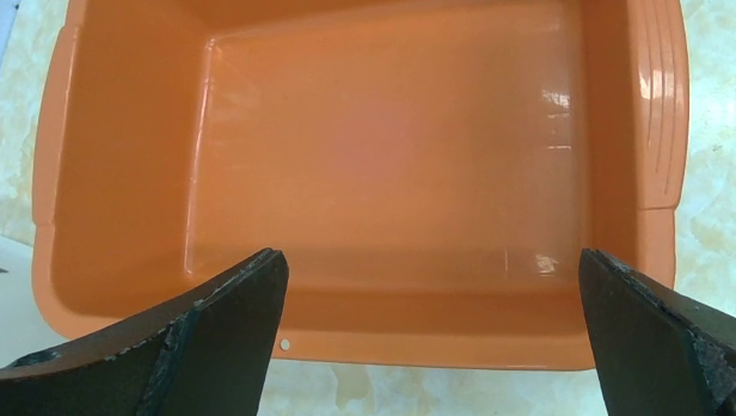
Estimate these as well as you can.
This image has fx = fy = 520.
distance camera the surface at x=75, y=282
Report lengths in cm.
36.5 cm

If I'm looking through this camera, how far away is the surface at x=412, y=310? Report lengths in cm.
30.8 cm

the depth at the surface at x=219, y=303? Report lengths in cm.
10.7 cm

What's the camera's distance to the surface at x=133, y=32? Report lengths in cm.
40.7 cm

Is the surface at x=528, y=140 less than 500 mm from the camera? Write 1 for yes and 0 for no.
1

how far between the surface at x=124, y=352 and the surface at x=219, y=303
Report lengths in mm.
27 mm

